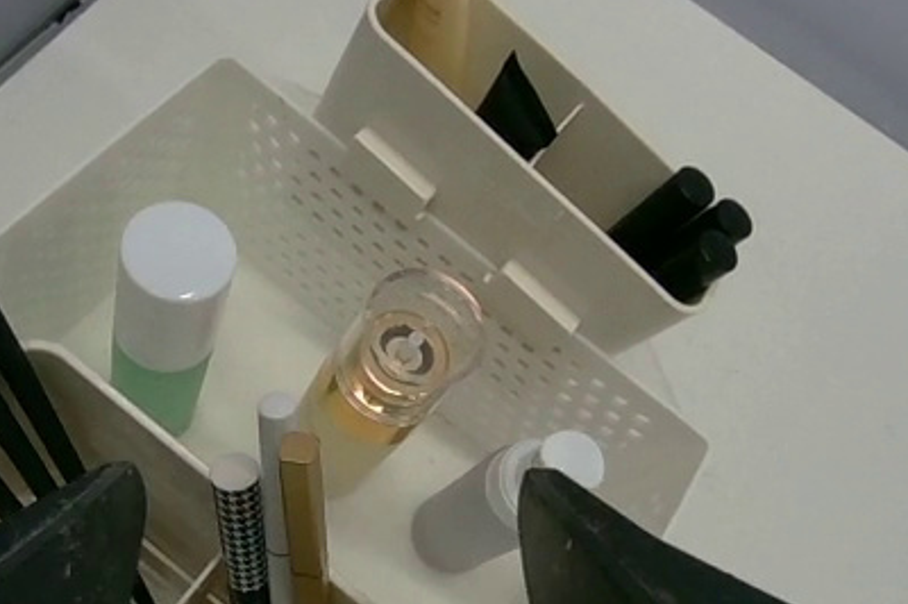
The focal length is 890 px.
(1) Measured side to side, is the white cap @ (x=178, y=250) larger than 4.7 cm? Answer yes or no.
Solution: No.
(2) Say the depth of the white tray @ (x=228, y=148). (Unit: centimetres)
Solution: ~30.0 cm.
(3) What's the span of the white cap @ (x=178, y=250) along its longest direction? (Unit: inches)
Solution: ~1.8 in.
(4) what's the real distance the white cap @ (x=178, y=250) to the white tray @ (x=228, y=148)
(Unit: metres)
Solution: ~0.091 m.
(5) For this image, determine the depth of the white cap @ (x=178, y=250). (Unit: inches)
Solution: ~8.8 in.
